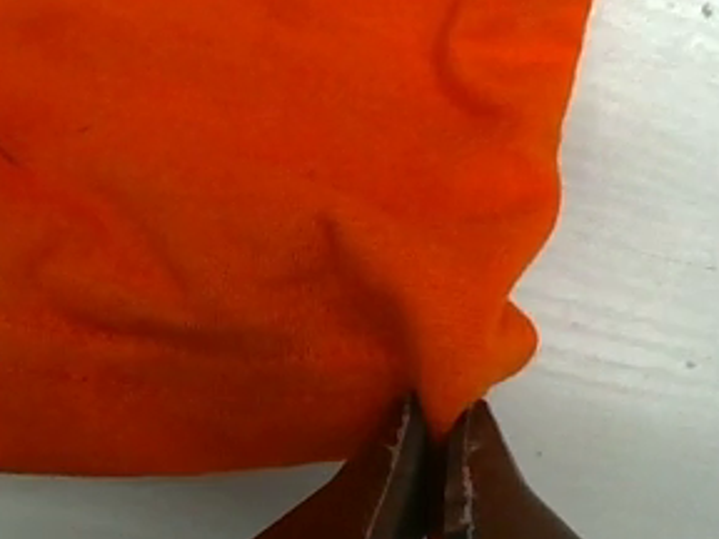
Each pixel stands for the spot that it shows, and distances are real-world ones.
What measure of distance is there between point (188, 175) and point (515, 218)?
0.186 feet

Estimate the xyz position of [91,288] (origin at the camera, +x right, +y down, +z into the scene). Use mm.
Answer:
(-44, 3, 170)

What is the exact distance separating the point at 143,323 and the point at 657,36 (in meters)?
0.103

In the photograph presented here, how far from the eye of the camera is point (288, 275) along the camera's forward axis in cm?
17.0

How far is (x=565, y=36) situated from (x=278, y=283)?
6.6 centimetres

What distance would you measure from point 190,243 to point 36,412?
4.1cm

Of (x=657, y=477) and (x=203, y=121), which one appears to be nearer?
(x=203, y=121)

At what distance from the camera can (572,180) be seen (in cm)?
17.7

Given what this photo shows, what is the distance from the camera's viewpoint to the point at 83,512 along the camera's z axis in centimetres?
19.2

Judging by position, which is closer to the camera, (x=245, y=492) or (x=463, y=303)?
(x=463, y=303)

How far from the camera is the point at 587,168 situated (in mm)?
177

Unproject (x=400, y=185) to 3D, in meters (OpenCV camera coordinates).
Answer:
(0.008, -0.014, 0.173)

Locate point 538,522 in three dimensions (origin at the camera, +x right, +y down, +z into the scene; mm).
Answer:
(18, 25, 94)

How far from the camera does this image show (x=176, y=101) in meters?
0.169

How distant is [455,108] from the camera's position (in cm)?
17.2

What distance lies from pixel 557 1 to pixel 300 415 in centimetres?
8.5

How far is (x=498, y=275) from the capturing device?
0.174 meters

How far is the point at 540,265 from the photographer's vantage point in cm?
18.0

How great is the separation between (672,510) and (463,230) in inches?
2.91

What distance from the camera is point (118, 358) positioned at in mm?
173
